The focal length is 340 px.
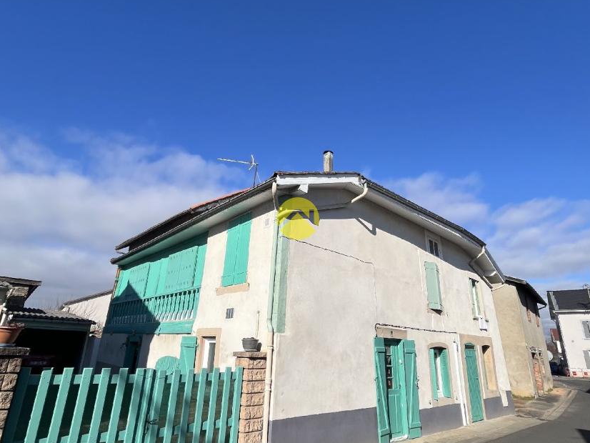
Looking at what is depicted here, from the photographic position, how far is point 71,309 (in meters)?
31.2

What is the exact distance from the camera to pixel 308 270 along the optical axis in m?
6.79

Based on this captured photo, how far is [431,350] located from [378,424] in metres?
3.04

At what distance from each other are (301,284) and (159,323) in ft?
17.5

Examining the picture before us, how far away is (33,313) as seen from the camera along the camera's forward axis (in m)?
13.8

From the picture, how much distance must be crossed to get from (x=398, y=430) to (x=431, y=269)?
4.45 meters

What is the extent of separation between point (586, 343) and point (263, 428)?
44066 mm

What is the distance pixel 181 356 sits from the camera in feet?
26.7

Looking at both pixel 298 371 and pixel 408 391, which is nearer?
pixel 298 371

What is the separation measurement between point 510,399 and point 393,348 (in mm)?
6971

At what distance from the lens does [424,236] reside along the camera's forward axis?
10.6 metres

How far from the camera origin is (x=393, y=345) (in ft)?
27.1

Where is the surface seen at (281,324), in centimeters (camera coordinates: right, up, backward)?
(-23, -182, -604)

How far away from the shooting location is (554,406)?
1423 centimetres

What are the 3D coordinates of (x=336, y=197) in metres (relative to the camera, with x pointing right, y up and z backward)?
(0.97, 0.55, -7.90)

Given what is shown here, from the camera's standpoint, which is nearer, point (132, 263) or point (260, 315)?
point (260, 315)

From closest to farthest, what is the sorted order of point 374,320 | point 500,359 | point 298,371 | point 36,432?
point 36,432
point 298,371
point 374,320
point 500,359

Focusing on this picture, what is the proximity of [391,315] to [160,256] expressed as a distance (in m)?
7.56

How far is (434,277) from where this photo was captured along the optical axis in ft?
33.2

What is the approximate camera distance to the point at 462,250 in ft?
40.5

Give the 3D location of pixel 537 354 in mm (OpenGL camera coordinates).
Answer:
(13818, -7564, -19423)

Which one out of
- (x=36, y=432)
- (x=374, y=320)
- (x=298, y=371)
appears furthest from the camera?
(x=374, y=320)

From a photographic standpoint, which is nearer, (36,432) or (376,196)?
(36,432)
